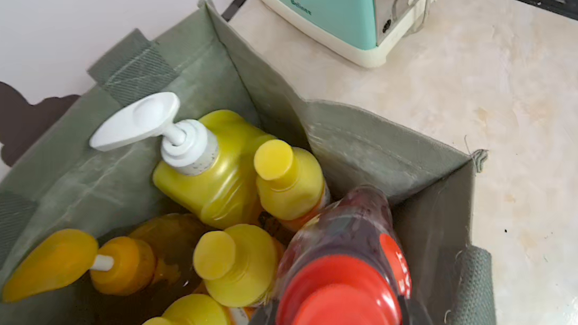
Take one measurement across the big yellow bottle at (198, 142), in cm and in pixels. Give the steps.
Real size ≈ 7.6 cm
Edge pixels: (164, 193), (221, 110)
Size in pixels = √((221 − 164)² + (193 − 110)²) = 101 px
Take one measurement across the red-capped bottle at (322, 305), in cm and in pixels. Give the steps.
Real size ≈ 2.8 cm
Edge pixels: (279, 304), (399, 307)
Size in pixels = √((399 − 279)² + (307 − 304)²) = 120 px
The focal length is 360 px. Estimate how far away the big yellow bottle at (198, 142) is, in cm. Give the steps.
Depth = focal length × real size / size in pixels = 360 × 7.6 / 101 = 27.1 cm
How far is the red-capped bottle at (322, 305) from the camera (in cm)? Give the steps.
Depth = focal length × real size / size in pixels = 360 × 2.8 / 120 = 8.4 cm
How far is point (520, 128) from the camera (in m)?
0.48
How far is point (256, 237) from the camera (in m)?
0.26
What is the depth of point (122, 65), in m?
0.22
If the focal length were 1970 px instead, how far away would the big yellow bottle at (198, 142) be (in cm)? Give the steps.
Depth = focal length × real size / size in pixels = 1970 × 7.6 / 101 = 148.2 cm
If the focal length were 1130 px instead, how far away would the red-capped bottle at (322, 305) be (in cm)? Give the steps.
Depth = focal length × real size / size in pixels = 1130 × 2.8 / 120 = 26.4 cm
